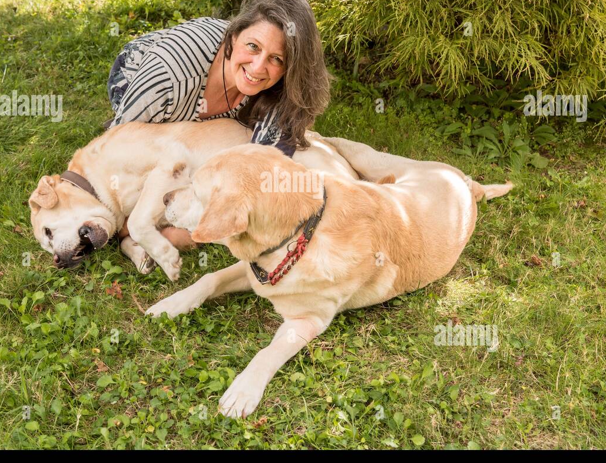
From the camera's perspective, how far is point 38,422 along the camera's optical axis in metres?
2.83

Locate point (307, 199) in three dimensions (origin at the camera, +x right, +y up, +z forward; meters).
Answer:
(0.02, 0.18, 2.91)

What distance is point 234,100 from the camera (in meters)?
4.39

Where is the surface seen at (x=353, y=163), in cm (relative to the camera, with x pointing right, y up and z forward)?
(40, 55, 436)

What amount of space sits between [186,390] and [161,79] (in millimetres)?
2257

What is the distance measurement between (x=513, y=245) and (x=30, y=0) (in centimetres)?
639

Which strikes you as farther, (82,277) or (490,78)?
(490,78)

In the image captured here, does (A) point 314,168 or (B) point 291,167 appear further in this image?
(A) point 314,168

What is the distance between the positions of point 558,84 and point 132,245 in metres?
3.90

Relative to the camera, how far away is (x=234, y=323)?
3521mm

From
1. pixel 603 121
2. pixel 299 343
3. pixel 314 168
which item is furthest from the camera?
pixel 603 121

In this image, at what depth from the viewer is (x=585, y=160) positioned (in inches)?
205

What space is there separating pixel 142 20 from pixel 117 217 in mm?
3388

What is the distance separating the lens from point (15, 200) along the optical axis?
14.1 ft

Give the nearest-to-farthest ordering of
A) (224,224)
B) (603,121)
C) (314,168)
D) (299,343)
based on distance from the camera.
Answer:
(224,224) < (299,343) < (314,168) < (603,121)

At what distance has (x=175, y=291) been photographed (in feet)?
12.4

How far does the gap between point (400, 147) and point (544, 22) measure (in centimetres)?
157

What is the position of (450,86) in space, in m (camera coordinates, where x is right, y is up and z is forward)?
(1.40, 1.38, 5.15)

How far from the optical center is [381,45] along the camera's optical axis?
5.57 m

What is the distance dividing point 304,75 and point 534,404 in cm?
260

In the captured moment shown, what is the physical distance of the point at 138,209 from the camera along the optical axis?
3.81 metres

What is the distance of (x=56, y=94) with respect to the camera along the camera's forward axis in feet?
17.9

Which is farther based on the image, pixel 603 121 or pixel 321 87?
pixel 603 121
